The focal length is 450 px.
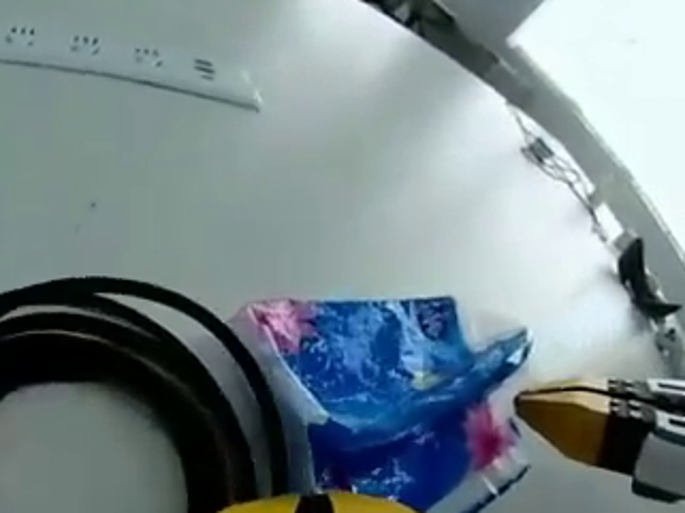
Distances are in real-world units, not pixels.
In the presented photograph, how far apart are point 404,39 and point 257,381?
845mm

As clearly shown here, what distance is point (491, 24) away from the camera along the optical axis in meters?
2.372

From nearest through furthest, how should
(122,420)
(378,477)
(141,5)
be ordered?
(122,420)
(378,477)
(141,5)

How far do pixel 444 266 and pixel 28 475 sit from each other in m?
0.269

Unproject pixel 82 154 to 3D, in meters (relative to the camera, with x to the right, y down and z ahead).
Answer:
(-0.112, -0.047, 0.172)

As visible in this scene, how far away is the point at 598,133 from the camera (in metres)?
1.941

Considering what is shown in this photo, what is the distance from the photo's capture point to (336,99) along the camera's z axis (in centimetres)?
37.9

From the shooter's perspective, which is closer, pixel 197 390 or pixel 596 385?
pixel 197 390

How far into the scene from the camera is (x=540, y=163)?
0.897 metres

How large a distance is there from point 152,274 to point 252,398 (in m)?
0.059

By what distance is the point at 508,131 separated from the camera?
86.1 centimetres

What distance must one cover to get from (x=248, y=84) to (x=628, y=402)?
0.301m

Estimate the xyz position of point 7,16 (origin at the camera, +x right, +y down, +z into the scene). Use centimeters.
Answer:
(-20.3, -16.0, 19.7)

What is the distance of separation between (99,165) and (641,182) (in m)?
2.279

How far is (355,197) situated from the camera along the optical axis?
0.940ft

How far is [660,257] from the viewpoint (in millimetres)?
1690

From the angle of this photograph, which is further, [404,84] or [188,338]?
[404,84]

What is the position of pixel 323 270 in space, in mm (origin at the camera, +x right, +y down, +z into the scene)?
(-9, 7, 222)

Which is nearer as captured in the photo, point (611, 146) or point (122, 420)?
point (122, 420)

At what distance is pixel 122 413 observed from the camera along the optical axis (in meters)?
0.120

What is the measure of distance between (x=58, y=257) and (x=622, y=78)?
2.479m

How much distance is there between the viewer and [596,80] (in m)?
1.953

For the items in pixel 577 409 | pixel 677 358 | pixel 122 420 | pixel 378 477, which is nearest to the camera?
pixel 122 420
